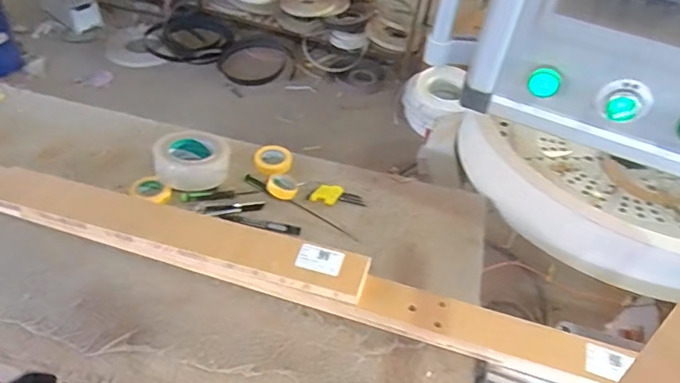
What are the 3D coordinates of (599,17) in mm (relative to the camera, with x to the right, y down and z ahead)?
(223, -149, 437)

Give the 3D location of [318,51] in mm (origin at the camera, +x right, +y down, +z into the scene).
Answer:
(-116, -765, 2773)

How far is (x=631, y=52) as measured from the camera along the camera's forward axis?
444 millimetres

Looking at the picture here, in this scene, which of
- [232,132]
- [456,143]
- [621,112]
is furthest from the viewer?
[232,132]

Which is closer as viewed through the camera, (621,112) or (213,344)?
(621,112)

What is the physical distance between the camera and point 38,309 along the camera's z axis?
0.67m

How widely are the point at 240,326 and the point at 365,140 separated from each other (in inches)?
71.06

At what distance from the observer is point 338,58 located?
276.0 cm

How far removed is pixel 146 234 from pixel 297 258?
0.24 m

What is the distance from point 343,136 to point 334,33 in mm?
730

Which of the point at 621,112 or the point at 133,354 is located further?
the point at 133,354

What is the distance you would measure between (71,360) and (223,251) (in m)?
0.23

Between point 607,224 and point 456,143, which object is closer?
point 607,224

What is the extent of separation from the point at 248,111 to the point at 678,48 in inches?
85.74

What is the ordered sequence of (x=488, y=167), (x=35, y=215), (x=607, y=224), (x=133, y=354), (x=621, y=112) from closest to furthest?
(x=621, y=112), (x=133, y=354), (x=35, y=215), (x=607, y=224), (x=488, y=167)

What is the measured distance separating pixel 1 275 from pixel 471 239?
70.9cm

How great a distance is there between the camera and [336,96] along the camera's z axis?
8.598 feet

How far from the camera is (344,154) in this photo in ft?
7.71

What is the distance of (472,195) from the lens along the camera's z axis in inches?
35.04

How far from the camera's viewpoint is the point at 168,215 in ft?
2.44

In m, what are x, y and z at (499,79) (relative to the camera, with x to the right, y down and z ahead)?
(0.162, -0.114, 0.516)

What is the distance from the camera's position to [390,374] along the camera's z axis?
646 millimetres

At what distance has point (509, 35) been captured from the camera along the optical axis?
48.4 cm
